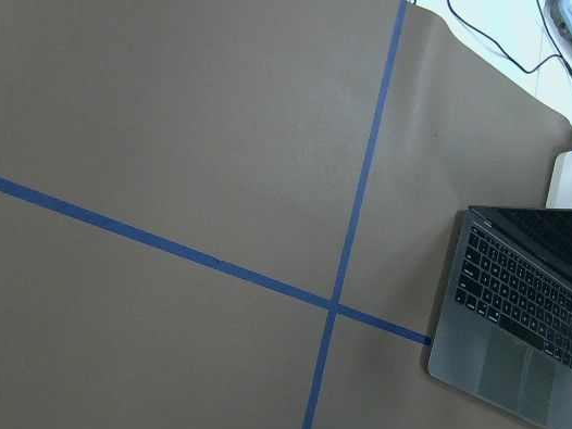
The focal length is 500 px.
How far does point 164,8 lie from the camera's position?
18.51 inches

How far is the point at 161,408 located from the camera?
413 millimetres

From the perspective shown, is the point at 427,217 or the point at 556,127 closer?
the point at 427,217

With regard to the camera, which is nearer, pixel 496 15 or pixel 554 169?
pixel 554 169

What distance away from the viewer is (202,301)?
17.49 inches

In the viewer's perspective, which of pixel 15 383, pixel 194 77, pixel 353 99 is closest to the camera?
pixel 15 383

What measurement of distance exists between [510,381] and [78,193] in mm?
543

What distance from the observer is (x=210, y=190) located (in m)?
0.464

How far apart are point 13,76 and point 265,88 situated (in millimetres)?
224

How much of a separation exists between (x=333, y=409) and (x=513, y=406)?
0.271 metres

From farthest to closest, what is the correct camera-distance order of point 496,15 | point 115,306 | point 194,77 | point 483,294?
point 496,15 > point 483,294 > point 194,77 > point 115,306

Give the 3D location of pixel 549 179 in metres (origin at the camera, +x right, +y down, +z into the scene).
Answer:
(0.383, -0.051, 0.730)

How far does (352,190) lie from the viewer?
54.7 cm

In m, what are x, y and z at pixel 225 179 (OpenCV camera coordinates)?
(-0.056, -0.033, 0.474)

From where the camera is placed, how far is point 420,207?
593mm

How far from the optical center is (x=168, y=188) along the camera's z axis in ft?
1.459

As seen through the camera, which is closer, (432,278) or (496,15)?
(432,278)

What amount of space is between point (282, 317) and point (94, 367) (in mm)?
172

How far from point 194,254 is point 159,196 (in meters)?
0.059

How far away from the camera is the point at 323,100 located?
54.5 cm

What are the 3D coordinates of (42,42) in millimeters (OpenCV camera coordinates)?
(-196, -139, 412)

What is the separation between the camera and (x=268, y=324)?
473mm

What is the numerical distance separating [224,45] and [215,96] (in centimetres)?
5.4
